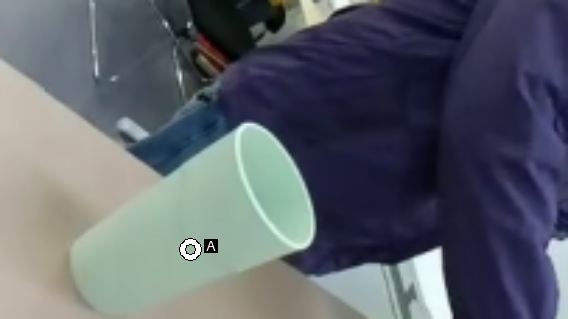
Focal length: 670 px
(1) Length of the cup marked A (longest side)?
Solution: Around 17.5 centimeters.
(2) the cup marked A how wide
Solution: Around 7.6 centimeters.
